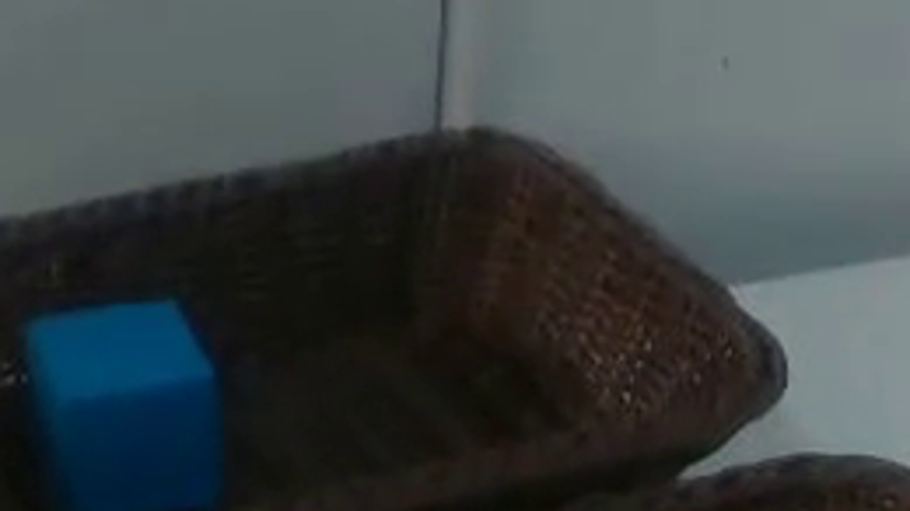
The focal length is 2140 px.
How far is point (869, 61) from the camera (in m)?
0.81
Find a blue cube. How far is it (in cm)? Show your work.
Pixel: (124, 414)
Opposite edges: (31, 433), (218, 402)
Size in the image = sqrt((218 - 31)^2 + (433 - 402)^2) = 190 px
Actual size ≈ 5.9 cm
Distance = focal length * actual size / size in the image = 2140 * 5.9 / 190 = 66.5 cm
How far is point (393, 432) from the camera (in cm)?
72.2
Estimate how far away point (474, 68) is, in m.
0.77
